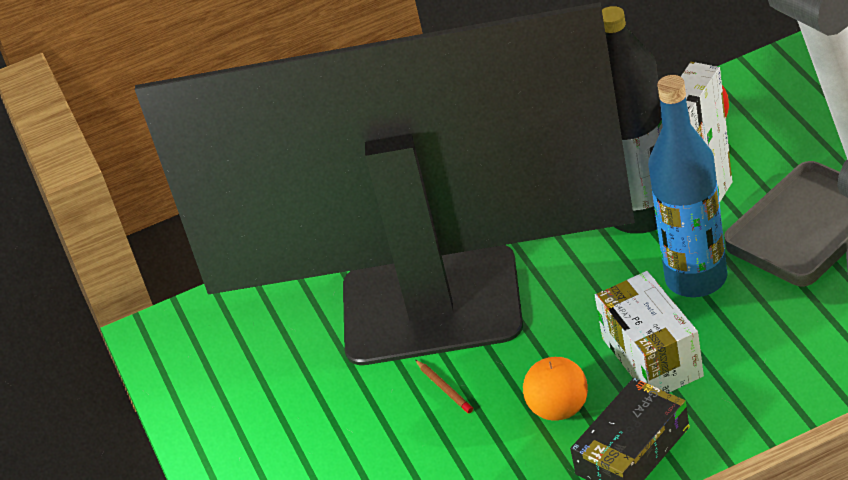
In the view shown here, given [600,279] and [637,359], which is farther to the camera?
[600,279]

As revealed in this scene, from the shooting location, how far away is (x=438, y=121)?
232.2 centimetres

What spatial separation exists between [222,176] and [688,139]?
1.765 ft

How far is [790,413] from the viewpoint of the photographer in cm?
229.0

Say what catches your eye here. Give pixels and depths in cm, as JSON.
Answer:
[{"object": "pen", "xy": [445, 387], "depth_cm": 240.5}, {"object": "bottle", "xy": [686, 199], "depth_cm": 234.4}]

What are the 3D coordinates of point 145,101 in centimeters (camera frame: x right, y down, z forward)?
(-31.2, -15.5, 228.3)

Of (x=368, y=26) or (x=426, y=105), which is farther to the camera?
(x=368, y=26)

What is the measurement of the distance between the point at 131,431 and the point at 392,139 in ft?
5.053

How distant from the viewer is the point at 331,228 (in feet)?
7.951

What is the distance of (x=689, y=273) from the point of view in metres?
2.424

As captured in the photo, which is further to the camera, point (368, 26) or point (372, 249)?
point (368, 26)

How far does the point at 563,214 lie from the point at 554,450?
0.959 ft

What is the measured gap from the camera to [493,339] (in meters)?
2.448

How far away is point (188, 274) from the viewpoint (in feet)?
13.115

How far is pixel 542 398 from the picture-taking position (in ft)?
7.565

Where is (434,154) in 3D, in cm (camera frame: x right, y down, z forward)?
(1.2, -9.9, 235.4)

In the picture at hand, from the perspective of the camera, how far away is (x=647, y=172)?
8.152ft

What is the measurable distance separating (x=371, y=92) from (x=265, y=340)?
404 millimetres
